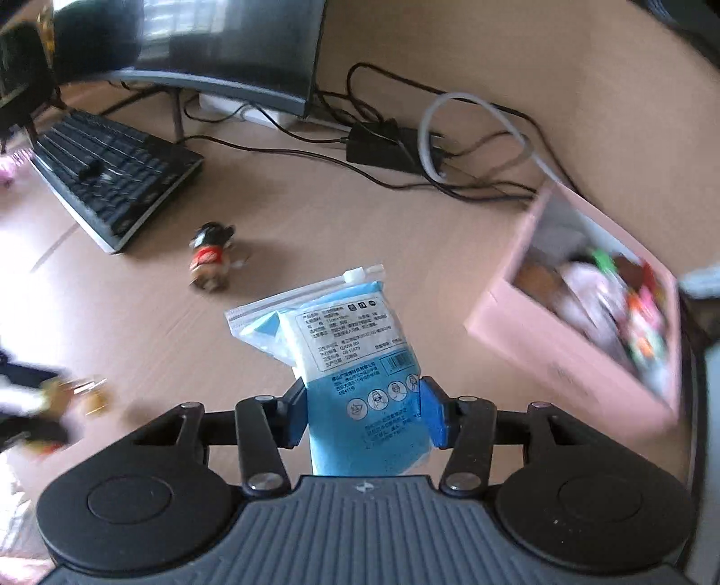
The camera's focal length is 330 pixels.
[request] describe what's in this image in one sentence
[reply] A black gripper holds a blue and white plastic packet over a light brown desk, with a keyboard, a monitor, some cables, a small figurine and a pink box of assorted items around it.
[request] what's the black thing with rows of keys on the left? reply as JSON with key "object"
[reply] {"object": "keyboard"}
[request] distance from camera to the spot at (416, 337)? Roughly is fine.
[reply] approx. 259 mm
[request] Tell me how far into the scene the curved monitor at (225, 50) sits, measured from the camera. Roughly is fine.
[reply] approx. 251 mm
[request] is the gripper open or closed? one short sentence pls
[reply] It's closed on a packet.
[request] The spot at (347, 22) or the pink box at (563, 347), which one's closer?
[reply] the pink box at (563, 347)
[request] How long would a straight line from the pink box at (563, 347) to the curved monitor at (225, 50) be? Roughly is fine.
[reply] approx. 393 mm
